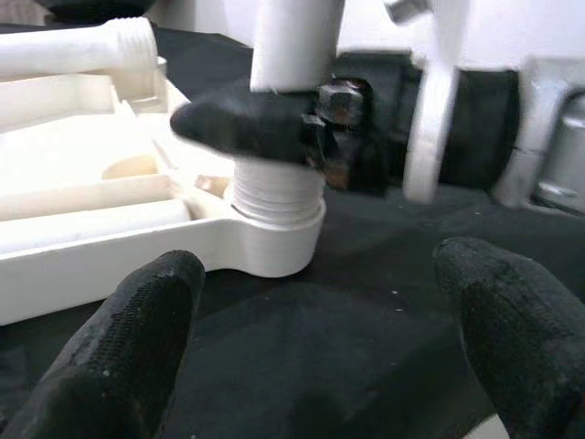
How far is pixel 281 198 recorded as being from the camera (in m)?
0.186

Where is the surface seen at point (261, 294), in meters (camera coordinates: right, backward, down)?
(-0.016, -0.207, 0.042)

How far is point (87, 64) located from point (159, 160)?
0.596ft

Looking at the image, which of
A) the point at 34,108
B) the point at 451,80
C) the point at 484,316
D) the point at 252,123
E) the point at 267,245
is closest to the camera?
the point at 484,316

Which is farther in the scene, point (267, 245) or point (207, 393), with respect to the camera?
point (267, 245)

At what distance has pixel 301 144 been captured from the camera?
148 mm

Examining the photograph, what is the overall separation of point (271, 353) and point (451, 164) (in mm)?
114

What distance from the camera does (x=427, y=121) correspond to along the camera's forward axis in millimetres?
124

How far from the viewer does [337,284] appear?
0.224 m

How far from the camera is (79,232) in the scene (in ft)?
0.575

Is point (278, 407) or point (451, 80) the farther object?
point (278, 407)

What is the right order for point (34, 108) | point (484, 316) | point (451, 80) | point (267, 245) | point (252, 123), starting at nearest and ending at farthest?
point (484, 316) < point (451, 80) < point (252, 123) < point (267, 245) < point (34, 108)

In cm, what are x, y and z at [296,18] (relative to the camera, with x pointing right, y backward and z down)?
(0.2, -14.3, -7.7)

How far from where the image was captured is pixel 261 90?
0.157 metres

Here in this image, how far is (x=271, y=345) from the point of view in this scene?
0.590 ft

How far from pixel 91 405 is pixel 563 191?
0.482ft

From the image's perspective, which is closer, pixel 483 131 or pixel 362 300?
pixel 483 131

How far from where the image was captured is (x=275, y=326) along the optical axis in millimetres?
190

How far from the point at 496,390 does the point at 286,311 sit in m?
0.136

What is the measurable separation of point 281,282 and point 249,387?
0.226 feet

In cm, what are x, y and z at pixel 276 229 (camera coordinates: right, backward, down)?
(-0.7, -19.5, 0.5)

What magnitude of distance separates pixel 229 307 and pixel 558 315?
15.5 cm

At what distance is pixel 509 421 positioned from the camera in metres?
0.067
